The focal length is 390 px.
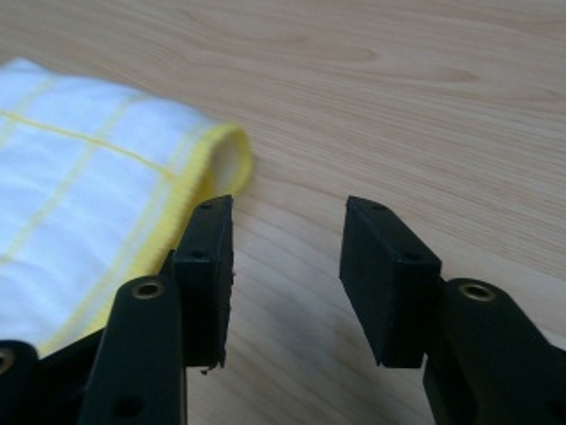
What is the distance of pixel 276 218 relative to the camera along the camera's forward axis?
0.494 ft

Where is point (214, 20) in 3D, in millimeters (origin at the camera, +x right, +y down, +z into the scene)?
(-44, -124, 244)

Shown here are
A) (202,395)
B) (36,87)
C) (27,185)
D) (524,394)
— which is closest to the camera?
(524,394)

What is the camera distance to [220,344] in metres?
0.077

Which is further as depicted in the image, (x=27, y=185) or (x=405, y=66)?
(x=405, y=66)

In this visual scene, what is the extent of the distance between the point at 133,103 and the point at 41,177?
45 millimetres

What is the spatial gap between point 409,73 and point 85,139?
15.6 cm

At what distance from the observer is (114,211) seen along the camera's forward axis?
0.128 metres

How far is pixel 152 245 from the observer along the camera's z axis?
0.125m

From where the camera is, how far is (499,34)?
0.698ft

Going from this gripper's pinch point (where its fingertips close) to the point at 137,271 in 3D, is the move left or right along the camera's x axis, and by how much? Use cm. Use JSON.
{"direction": "left", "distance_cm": 4.7}

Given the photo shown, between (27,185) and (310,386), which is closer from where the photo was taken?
(310,386)

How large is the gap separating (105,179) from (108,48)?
0.143 metres

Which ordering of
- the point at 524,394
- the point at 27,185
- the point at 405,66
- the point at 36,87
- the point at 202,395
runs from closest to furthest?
the point at 524,394 < the point at 202,395 < the point at 27,185 < the point at 36,87 < the point at 405,66

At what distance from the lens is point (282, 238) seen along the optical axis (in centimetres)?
14.5

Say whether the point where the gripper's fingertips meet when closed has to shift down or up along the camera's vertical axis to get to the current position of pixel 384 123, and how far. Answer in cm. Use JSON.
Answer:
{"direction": "up", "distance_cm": 4.7}

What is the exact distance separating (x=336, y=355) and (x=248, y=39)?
18.6 centimetres

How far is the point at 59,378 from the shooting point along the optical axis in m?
0.060

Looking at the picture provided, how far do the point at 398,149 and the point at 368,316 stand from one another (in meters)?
0.101

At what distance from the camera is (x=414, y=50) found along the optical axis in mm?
209

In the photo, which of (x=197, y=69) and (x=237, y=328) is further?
(x=197, y=69)

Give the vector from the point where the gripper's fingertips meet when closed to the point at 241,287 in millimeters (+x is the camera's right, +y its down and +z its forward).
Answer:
(-14, 20, 21)

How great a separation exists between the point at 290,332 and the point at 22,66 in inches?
7.02

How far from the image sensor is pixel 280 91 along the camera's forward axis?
196mm

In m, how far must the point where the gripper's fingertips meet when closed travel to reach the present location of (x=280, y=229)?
0.035

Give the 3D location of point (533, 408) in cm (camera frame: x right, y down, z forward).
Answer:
(3.0, 2.3, 4.9)

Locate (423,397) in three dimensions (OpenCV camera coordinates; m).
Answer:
(0.039, 0.052, 0.112)
